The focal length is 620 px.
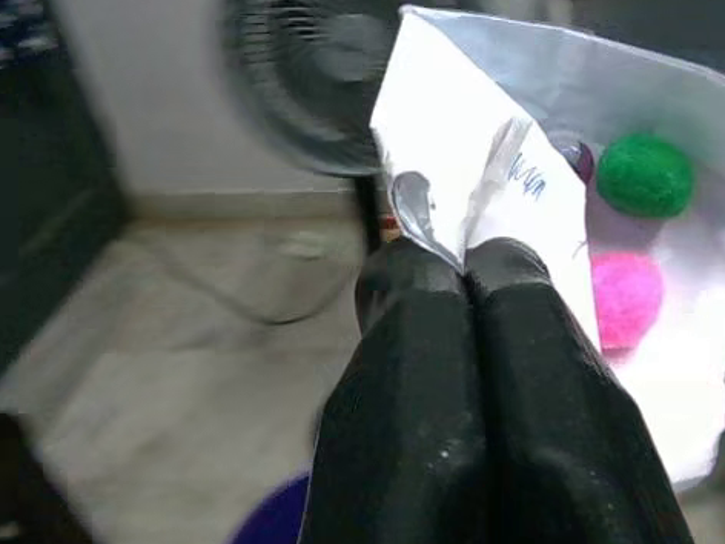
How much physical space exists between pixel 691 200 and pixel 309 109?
0.498m

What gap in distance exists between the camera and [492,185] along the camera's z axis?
0.369 ft

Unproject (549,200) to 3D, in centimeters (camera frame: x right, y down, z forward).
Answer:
(3.8, -1.5, 12.5)

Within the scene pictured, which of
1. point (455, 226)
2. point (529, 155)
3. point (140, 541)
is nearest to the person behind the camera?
point (455, 226)

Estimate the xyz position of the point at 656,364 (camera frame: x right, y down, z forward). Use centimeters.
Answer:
(6.6, 2.1, 13.7)

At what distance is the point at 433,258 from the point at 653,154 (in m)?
0.073

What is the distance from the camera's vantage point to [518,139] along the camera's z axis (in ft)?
0.389

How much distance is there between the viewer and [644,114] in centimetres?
13.0

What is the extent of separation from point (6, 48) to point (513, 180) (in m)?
1.206

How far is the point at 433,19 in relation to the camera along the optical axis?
4.67 inches

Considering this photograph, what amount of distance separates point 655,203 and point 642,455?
0.090m

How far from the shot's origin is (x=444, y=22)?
0.390 feet

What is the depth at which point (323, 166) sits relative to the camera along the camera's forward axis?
2.006 feet

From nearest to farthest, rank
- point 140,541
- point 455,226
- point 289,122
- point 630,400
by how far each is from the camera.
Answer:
point 630,400 → point 455,226 → point 289,122 → point 140,541

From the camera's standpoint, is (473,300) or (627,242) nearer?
(473,300)

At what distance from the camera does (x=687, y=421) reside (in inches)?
5.32

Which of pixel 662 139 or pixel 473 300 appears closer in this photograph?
pixel 473 300

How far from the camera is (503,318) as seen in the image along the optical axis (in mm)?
71

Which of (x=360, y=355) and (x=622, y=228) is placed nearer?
(x=360, y=355)

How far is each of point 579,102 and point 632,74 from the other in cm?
1.2

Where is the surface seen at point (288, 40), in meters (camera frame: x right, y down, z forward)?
(-0.069, -0.212, 0.569)

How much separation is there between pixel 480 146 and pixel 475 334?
0.157 feet

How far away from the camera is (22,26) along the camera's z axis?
108.8 centimetres
